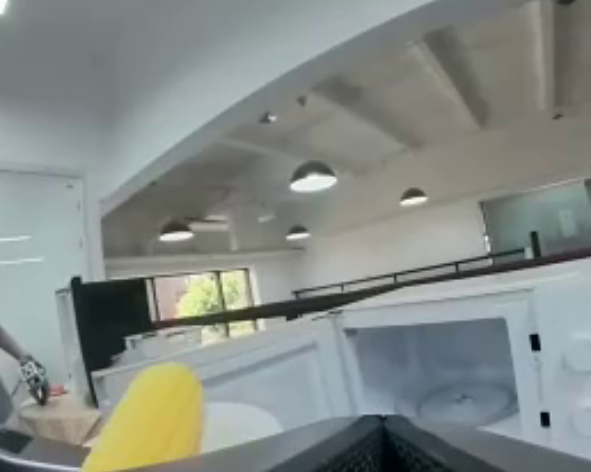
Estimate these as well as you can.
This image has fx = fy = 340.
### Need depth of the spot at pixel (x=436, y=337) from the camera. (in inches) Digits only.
26.3

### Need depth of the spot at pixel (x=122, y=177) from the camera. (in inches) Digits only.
115.0

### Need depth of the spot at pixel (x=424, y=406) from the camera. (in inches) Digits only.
21.5

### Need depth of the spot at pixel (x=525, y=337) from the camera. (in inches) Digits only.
13.4

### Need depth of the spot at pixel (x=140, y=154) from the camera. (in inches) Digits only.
106.6

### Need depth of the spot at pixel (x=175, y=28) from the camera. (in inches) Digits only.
96.3

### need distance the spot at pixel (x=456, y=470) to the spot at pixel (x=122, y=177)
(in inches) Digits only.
129.0

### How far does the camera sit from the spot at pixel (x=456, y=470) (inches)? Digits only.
2.6

